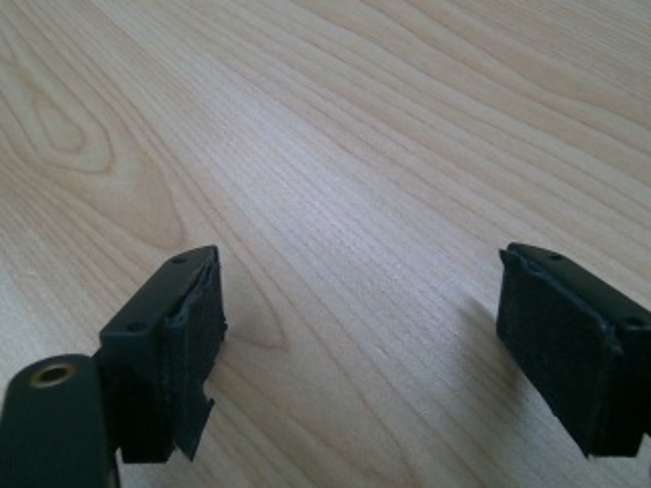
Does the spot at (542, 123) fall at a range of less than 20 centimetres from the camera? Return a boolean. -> true
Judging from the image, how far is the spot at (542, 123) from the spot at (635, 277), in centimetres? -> Straight line: 5.6 centimetres.
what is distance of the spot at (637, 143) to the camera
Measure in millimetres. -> Its depth is about 137 millimetres.
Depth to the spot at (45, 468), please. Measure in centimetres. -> 4.5 centimetres.
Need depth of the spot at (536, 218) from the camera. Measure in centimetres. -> Depth: 12.3 centimetres.
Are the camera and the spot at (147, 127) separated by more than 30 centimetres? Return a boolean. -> false
